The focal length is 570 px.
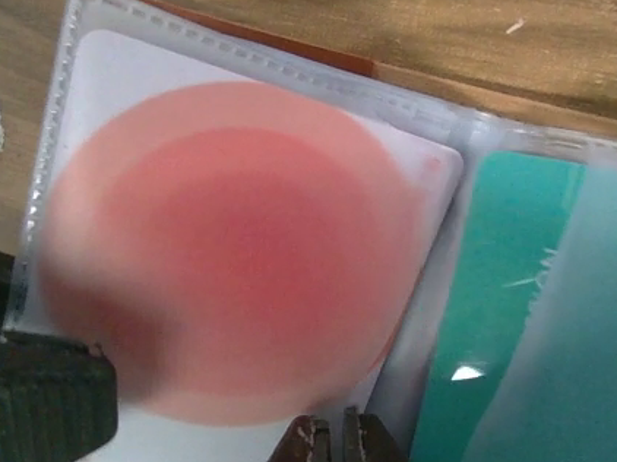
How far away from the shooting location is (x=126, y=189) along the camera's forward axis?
93mm

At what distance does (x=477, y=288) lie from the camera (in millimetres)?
78

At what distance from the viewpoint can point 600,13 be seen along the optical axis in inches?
3.24

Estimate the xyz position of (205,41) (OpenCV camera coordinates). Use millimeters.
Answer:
(-17, -31, 96)

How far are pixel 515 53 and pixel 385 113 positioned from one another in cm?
2.2

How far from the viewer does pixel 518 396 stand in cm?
7.4

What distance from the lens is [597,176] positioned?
0.227 feet

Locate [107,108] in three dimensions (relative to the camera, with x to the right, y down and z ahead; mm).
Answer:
(-32, -20, 94)

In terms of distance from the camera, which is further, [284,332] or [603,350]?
[284,332]

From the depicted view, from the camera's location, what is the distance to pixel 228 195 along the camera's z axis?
0.09 meters

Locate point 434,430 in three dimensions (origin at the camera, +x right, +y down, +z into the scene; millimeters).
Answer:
(18, 29, 81)

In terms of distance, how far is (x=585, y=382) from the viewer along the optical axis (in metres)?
0.07

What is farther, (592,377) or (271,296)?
(271,296)

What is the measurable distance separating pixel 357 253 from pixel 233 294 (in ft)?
0.07

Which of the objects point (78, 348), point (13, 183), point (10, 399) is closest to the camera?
point (10, 399)

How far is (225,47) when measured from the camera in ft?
0.32

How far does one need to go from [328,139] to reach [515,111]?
0.03m

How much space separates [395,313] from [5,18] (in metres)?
0.11

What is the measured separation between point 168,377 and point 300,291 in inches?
1.08

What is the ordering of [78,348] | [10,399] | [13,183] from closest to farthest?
1. [10,399]
2. [78,348]
3. [13,183]

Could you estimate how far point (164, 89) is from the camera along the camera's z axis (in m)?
0.09

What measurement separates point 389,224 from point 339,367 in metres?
0.03
